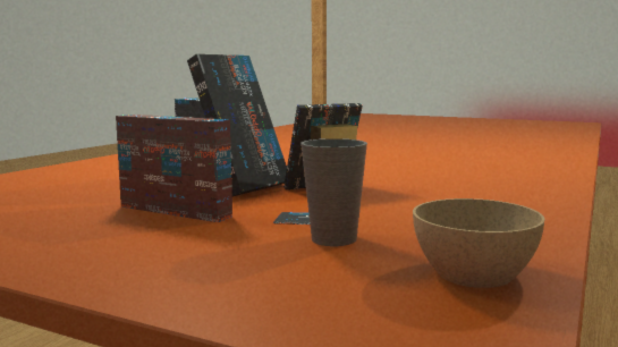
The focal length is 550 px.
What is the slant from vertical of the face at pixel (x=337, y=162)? approx. 6°
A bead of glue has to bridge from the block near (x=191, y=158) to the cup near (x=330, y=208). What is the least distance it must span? approx. 12.7 centimeters
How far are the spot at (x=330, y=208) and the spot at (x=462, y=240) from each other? approx. 17.4 centimeters
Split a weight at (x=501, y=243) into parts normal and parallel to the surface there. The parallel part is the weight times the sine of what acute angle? approx. 82°
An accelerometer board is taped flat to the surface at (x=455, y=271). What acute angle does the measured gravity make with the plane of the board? approx. 33°
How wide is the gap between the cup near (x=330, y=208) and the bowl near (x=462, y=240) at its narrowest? approx. 8.1 centimeters
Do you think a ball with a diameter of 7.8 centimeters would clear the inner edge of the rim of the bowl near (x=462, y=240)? yep
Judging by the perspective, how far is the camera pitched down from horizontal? approx. 11°
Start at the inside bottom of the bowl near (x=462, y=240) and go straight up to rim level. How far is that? approx. 5.6 centimeters
